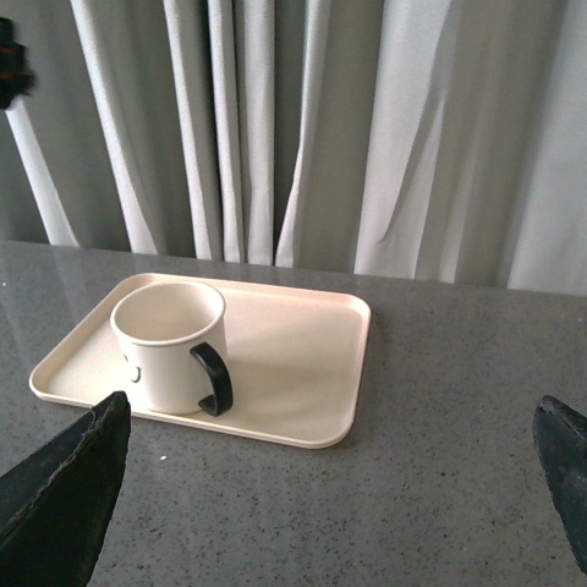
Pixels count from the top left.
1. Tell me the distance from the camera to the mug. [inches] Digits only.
18.4
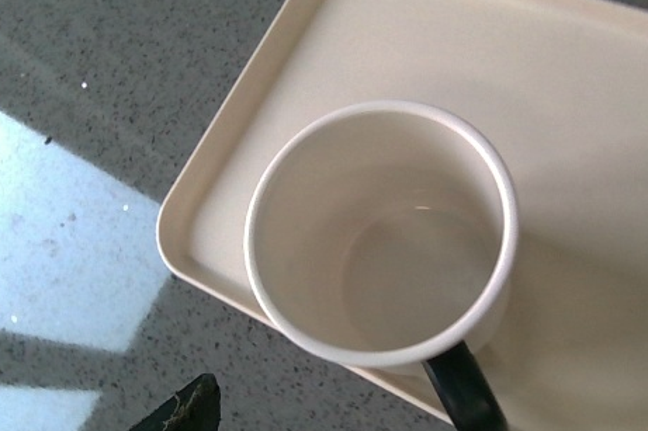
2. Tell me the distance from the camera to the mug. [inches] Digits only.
11.0
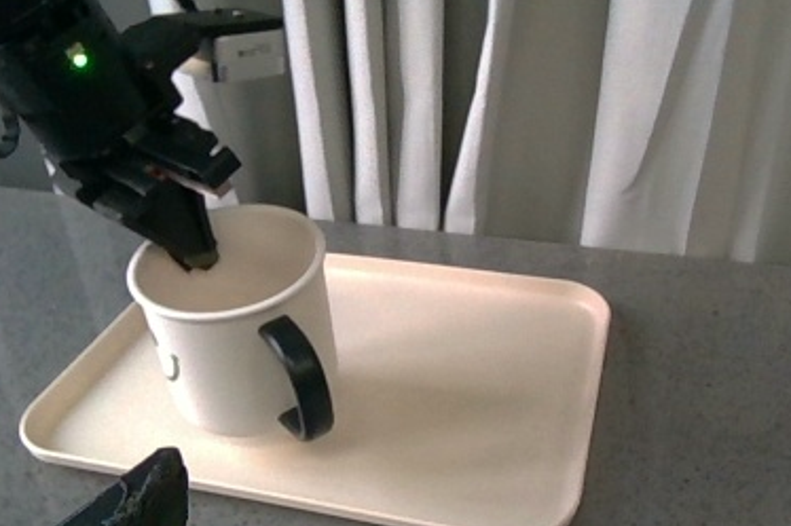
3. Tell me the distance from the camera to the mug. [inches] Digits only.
15.1
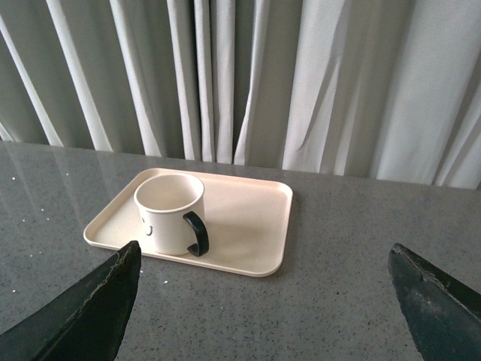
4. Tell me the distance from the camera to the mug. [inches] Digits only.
18.4
